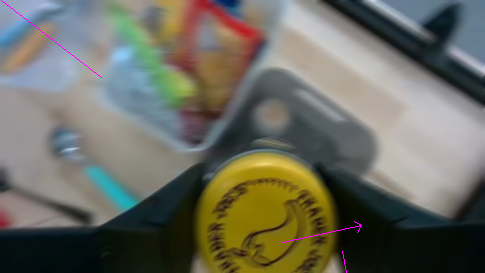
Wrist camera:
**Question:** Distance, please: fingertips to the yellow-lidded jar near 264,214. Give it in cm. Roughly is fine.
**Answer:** 3

